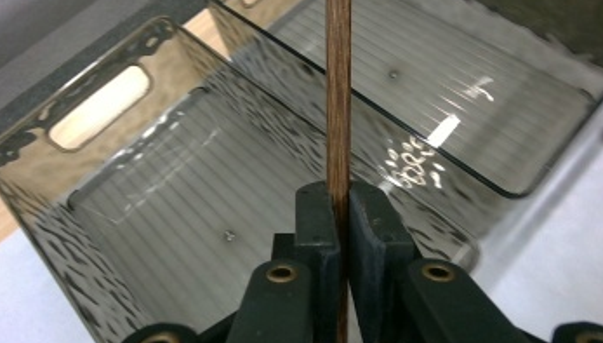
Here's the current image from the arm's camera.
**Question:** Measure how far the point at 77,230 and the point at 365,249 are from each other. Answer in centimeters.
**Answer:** 26.7

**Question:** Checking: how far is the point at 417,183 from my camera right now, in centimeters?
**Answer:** 23.9

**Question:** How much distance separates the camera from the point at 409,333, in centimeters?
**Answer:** 6.9

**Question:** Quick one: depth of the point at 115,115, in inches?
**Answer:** 11.8

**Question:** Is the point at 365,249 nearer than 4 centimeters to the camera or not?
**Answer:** No

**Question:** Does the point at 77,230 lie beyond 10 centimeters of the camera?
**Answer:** Yes

